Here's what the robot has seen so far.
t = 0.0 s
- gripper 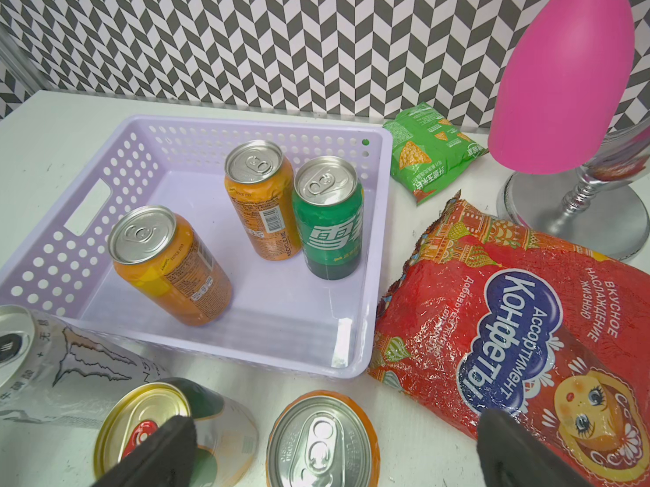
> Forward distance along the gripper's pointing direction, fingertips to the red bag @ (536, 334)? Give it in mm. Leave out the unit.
130
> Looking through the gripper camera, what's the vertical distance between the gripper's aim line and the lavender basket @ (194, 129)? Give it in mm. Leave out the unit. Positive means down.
-56
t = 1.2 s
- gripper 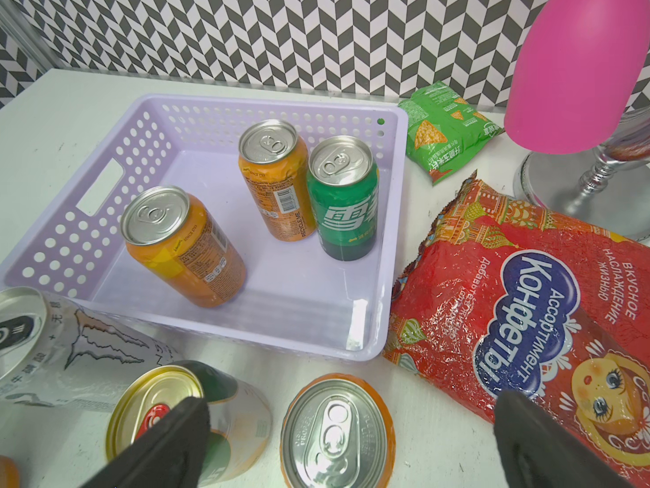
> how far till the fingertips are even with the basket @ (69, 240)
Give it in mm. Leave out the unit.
217
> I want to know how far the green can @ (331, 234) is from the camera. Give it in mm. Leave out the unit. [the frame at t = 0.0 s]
261
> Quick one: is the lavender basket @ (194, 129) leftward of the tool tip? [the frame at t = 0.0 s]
yep
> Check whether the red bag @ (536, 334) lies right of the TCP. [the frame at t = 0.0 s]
yep
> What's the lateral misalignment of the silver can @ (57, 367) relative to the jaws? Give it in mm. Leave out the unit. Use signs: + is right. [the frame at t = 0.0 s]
-156
